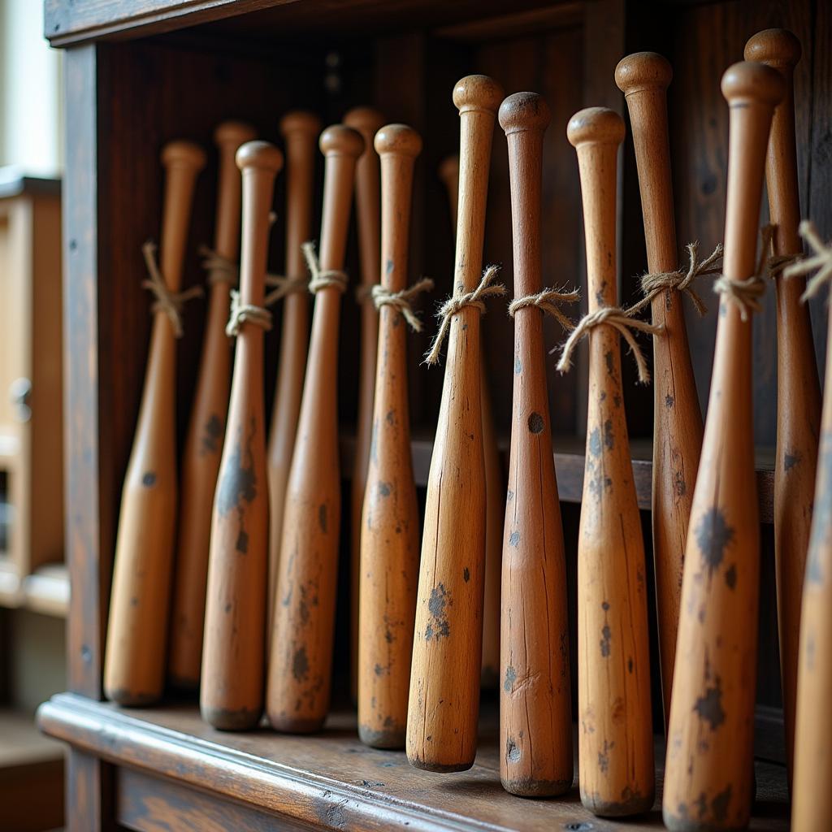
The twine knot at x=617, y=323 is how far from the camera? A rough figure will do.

6 feet

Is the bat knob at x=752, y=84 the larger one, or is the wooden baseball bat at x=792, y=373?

The wooden baseball bat

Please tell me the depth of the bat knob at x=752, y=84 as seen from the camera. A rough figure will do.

5 feet

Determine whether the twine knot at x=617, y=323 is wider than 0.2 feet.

Yes

